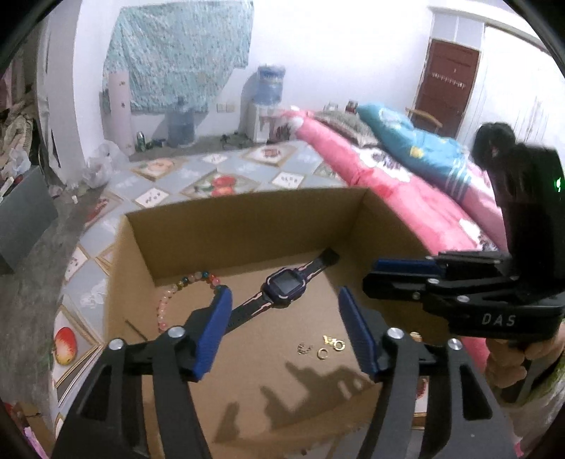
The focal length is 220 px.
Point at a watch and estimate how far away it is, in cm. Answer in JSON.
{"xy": [285, 286], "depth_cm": 24.9}
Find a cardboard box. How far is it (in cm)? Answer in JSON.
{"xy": [265, 400], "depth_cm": 16.7}
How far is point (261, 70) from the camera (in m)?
1.447
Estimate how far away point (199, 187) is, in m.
0.398
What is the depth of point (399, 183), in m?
0.460
